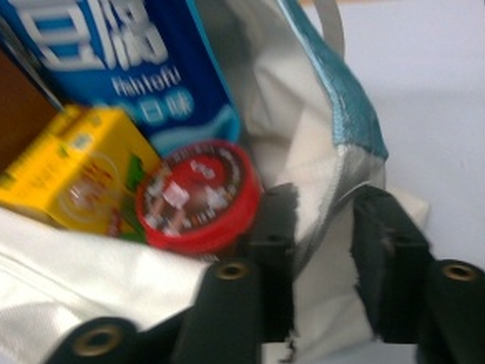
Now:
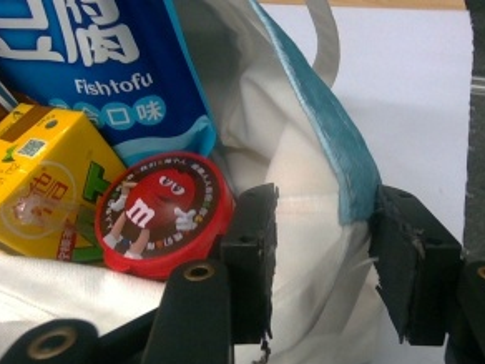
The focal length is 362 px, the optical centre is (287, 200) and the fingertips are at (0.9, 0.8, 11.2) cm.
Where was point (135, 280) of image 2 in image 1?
[173, 256]
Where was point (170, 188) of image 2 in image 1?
[202, 173]
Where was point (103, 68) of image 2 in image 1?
[139, 71]
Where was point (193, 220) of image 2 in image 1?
[224, 198]
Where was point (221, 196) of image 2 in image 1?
[248, 178]
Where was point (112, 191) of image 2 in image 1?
[149, 179]
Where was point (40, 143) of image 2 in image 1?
[88, 138]
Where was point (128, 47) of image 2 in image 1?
[158, 48]
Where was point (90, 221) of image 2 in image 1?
[132, 208]
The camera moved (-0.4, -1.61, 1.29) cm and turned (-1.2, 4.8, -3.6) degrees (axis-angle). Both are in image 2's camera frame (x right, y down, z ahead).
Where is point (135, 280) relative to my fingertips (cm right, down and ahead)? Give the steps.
Match in image 1: (173, 256)
Lens distortion: small
With the camera's turn undone = (173, 256) rotated by (1.2, -4.8, 3.6) degrees = (136, 241)
Shift in y = 241 - 280 = -39 px
Pixels from centre = 241 - 200 = 41 px
Depth = (focal length * move down - pixels from centre * move ahead) / shift = (362 * (-1.61) - 41 * 1.29) / (-39) = (-582.82 - 52.89) / (-39) = -635.71 / (-39) = 16.3 cm
Right of the camera = (x - centre x) * depth / focal length = (135 - 287) * 16.3 / 362 = -6.8 cm
Down from the camera = (y - centre y) * depth / focal length = (280 - 200) * 16.3 / 362 = 3.6 cm
From the fingertips = (right, down, depth) - fingertips = (-6.8, 3.6, 16.3) - (0.9, 0.8, 11.2) = (-7.7, 2.8, 5.1) cm
Between the fingers? no
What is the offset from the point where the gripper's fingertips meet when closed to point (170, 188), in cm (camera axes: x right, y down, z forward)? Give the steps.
Match in image 1: (202, 173)
Lens distortion: small
With the camera's turn undone = (202, 173) rotated by (1.2, -4.8, 3.6) degrees = (171, 158)
Shift in y = 158 - 188 = -30 px
Pixels from centre = 158 - 200 = -42 px
Depth = (focal length * move down - pixels from centre * move ahead) / shift = (362 * (-1.61) - (-42) * 1.29) / (-30) = (-582.82 - (-54.18)) / (-30) = -528.64 / (-30) = 17.6 cm
Right of the camera = (x - centre x) * depth / focal length = (170 - 287) * 17.6 / 362 = -5.7 cm
Down from the camera = (y - centre y) * depth / focal length = (188 - 200) * 17.6 / 362 = -0.6 cm
From the fingertips = (right, down, depth) - fingertips = (-5.7, -0.6, 17.6) - (0.9, 0.8, 11.2) = (-6.6, -1.4, 6.4) cm
Between the fingers? no
